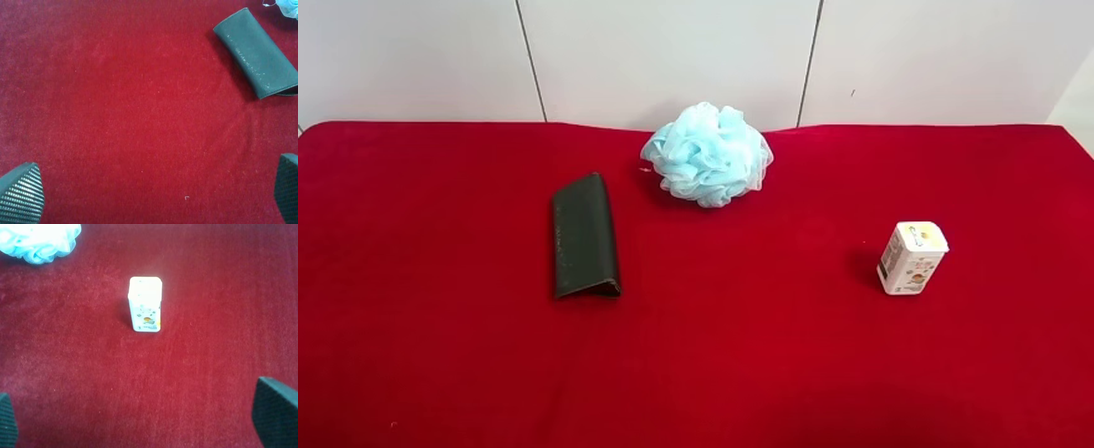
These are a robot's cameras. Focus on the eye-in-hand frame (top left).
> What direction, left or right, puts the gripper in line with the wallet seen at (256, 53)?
right
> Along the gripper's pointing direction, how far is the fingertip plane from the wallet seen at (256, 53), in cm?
34.4
